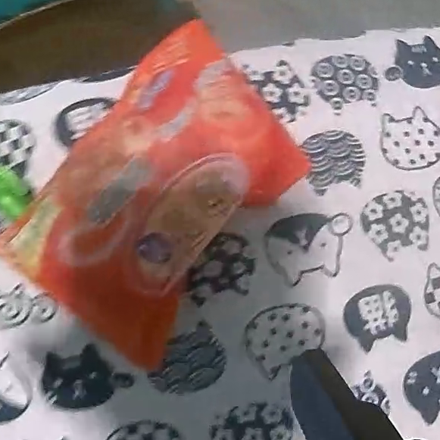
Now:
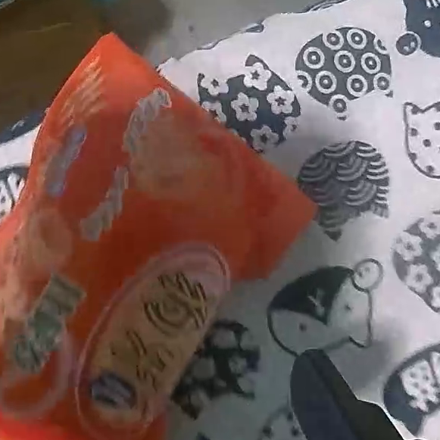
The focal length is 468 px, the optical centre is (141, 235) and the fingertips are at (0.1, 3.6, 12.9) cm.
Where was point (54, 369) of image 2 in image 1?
[116, 226]
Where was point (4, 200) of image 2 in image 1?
[89, 119]
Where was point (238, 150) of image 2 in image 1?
[267, 112]
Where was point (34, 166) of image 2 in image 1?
[127, 92]
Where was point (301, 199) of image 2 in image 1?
[302, 159]
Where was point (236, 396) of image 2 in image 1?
[234, 292]
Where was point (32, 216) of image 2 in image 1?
[124, 120]
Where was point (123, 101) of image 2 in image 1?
[200, 60]
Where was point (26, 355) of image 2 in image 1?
[97, 213]
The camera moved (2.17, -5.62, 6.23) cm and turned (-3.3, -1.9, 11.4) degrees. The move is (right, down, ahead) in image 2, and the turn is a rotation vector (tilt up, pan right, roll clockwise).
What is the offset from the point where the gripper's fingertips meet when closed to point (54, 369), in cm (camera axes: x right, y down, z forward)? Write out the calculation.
Same point in image 1: (116, 226)
Lens distortion: small
Without the rotation = (116, 226) rotated by (3.3, 1.9, -11.4) degrees = (127, 203)
Disparity in y = 203 − 369 = -166 px
Pixels from centre = 203 − 235 = -32 px
Depth = (focal length × move down − pixels from centre × move ahead) / disparity = (468 × (-5.62) − (-32) × 6.23) / (-166) = (-2630.16 − (-199.36)) / (-166) = -2430.8 / (-166) = 14.6 cm
Right of the camera ≈ -2.8 cm
Down from the camera ≈ 4.4 cm
From the fingertips = (right, down, depth) − fingertips = (-2.8, 4.4, 14.6) − (0.1, 3.6, 12.9) = (-2.9, 0.8, 1.7) cm
Between the fingers? maybe
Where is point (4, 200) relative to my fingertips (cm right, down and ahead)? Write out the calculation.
Same point in image 1: (89, 119)
Lens distortion: small
Without the rotation = (89, 119) rotated by (3.3, 1.9, -11.4) degrees = (79, 102)
Disparity in y = 102 − 200 = -98 px
Pixels from centre = 102 − 235 = -133 px
Depth = (focal length × move down − pixels from centre × move ahead) / disparity = (468 × (-5.62) − (-133) × 6.23) / (-98) = (-2630.16 − (-828.59)) / (-98) = -1801.57 / (-98) = 18.4 cm
Right of the camera = (x − centre x) × depth / focal length = (4 − 141) × 18.4 / 468 = -5.4 cm
Down from the camera = (y − centre y) × depth / focal length = (200 − 235) × 18.4 / 468 = -1.4 cm
From the fingertips = (right, down, depth) − fingertips = (-5.4, -1.4, 18.4) − (0.1, 3.6, 12.9) = (-5.5, -5.0, 5.5) cm
Between the fingers? no
